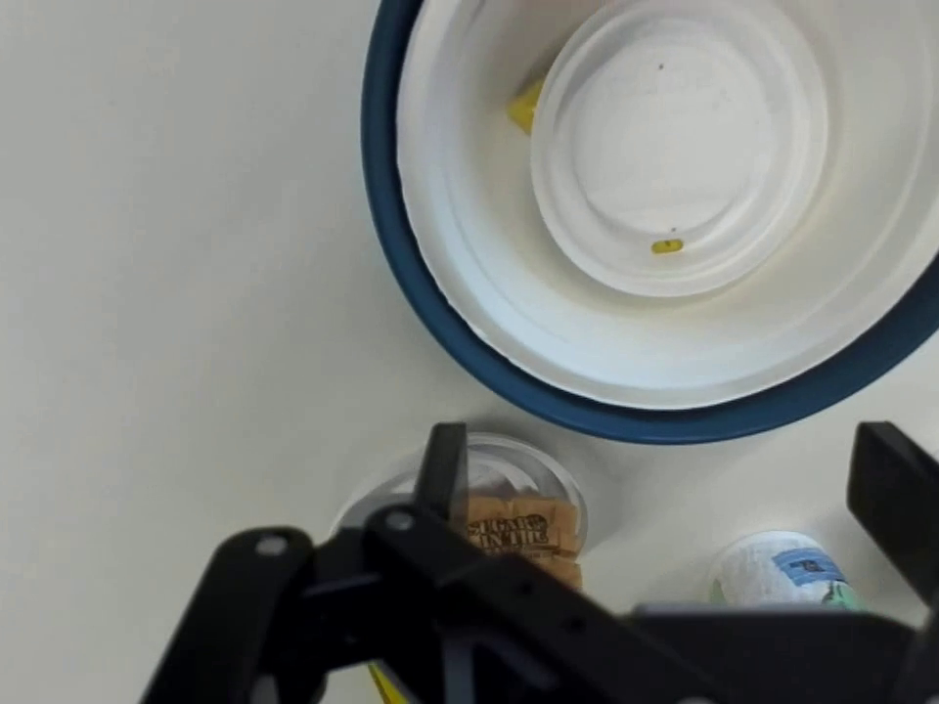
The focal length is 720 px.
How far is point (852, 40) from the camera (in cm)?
21.0
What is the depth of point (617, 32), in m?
0.219
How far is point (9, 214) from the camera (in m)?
0.267
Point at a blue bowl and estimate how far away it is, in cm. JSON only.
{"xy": [909, 319], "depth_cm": 21.0}
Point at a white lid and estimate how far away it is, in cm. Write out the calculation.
Position in the image: (683, 120)
Endpoints: (531, 148), (825, 148)
Size in pixels = 825 − 531 = 294 px
Physical size ≈ 9.2 cm
Distance from the camera = focal length × physical size ÷ size in pixels = 720 × 9.2 ÷ 294 = 22.5 cm
